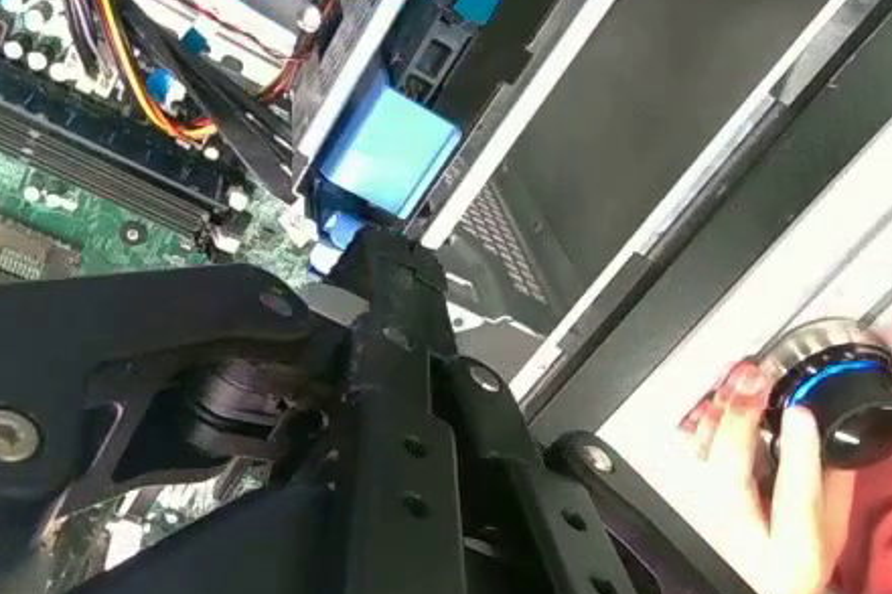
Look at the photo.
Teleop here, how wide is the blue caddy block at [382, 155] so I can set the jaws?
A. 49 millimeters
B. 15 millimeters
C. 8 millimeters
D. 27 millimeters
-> D
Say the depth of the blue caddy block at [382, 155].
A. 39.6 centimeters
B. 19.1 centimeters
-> B
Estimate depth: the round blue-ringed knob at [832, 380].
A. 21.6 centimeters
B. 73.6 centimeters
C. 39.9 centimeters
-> C
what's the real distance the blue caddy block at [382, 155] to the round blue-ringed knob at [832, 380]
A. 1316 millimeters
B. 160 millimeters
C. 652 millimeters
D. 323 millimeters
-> D
